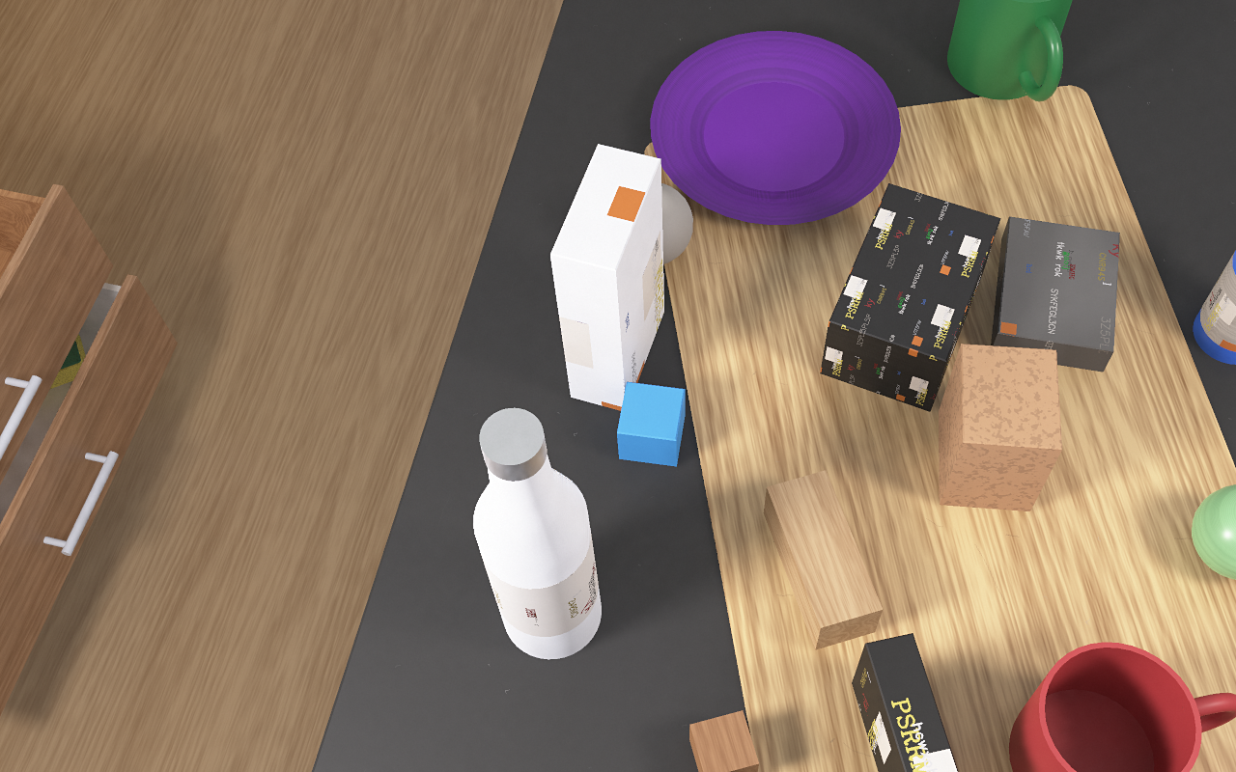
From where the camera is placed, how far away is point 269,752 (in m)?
1.70

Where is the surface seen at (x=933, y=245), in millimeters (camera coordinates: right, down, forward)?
(200, -89, 890)

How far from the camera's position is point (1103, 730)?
79.6 centimetres

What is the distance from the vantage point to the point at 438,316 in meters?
2.00

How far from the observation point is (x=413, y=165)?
6.996ft

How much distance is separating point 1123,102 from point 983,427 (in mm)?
360

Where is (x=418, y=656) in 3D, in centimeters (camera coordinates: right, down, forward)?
(-11.9, 16.2, 84.0)

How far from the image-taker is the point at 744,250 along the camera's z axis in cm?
97.4

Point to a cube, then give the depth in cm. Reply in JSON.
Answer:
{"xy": [651, 424], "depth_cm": 86.9}

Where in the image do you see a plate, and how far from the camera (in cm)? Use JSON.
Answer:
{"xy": [775, 127], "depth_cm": 102.1}

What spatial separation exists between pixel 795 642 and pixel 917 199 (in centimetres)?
29.7

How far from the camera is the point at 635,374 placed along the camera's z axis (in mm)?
913

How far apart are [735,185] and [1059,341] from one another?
9.81 inches

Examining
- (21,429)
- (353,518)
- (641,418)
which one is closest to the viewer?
(641,418)

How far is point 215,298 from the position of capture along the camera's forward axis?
6.650ft

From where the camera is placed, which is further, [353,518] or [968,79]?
[353,518]

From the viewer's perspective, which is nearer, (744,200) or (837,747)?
(837,747)

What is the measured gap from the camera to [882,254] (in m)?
0.89

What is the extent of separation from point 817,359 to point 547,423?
0.600 feet
